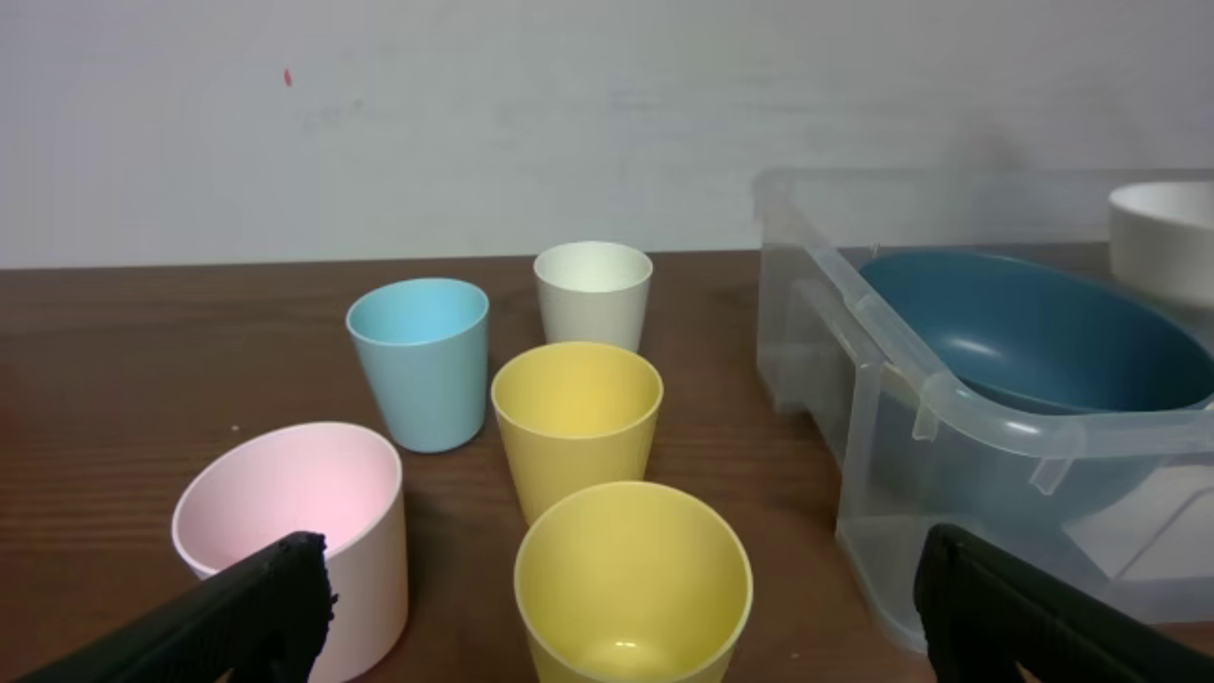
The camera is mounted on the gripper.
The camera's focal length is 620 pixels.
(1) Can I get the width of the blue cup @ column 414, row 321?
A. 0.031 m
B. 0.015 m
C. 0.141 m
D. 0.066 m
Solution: D. 0.066 m
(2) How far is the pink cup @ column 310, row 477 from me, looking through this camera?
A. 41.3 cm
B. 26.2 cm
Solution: B. 26.2 cm
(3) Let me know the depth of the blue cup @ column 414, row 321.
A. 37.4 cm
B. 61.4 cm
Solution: A. 37.4 cm
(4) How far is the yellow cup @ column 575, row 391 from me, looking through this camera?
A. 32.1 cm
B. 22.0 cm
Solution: A. 32.1 cm
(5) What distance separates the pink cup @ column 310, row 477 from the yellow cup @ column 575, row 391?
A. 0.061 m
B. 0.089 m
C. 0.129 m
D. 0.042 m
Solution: C. 0.129 m
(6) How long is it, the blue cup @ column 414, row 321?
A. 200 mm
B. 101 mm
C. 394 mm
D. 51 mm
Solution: B. 101 mm
